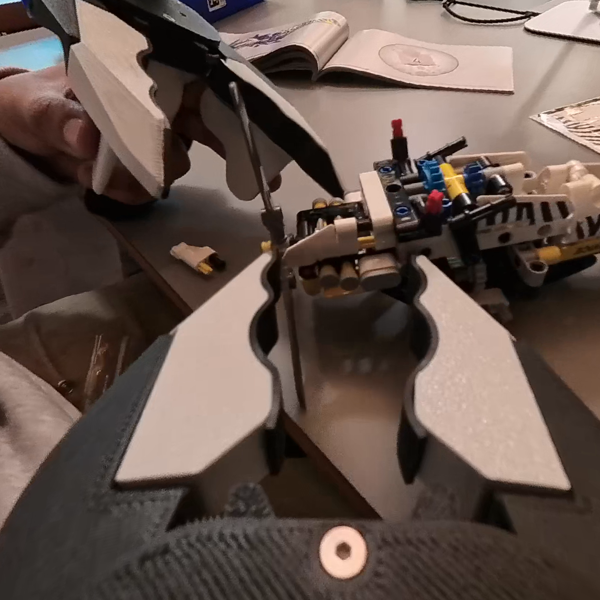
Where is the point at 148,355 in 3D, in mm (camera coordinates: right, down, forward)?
(-33, 12, 92)

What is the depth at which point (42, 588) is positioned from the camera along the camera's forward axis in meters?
0.06

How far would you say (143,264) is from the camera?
0.23 meters

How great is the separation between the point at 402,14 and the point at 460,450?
64.1 cm

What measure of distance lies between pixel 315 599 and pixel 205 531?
0.056ft

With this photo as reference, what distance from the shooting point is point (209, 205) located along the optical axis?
0.26 metres

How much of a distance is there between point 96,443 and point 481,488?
6.7 centimetres

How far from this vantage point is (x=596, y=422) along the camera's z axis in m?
0.07

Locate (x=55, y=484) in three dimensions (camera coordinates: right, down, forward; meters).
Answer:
(-0.038, 0.029, 0.068)

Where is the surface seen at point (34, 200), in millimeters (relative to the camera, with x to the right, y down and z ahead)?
(-155, -60, 248)

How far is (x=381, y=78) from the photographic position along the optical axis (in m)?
0.36

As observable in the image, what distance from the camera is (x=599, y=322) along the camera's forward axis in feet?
0.53

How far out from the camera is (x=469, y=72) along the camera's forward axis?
1.180 feet

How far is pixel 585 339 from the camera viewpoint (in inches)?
6.14

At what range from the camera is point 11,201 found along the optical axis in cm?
24.5
